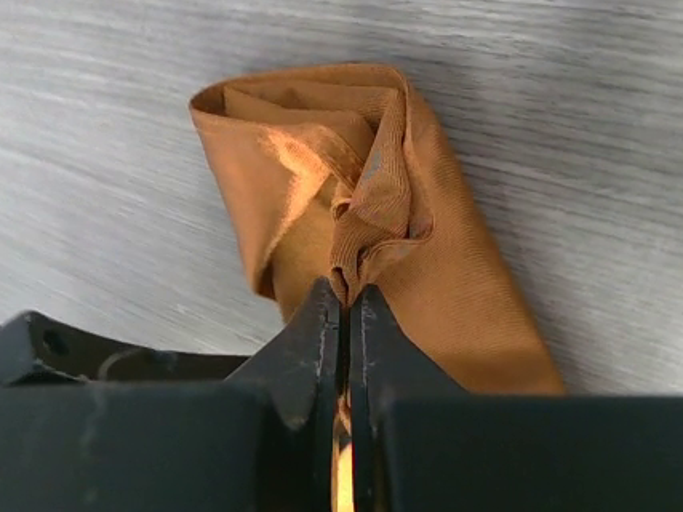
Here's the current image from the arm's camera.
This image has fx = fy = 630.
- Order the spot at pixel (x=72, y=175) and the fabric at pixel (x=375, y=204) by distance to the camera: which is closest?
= fabric at pixel (x=375, y=204)
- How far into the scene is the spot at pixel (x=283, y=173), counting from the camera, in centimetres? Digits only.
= 18.8
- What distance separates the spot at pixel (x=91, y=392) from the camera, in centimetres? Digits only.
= 3.6
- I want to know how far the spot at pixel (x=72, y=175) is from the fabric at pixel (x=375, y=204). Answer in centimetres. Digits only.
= 19.1
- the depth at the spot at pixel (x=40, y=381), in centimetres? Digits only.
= 15.4
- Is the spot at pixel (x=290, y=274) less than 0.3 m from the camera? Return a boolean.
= true
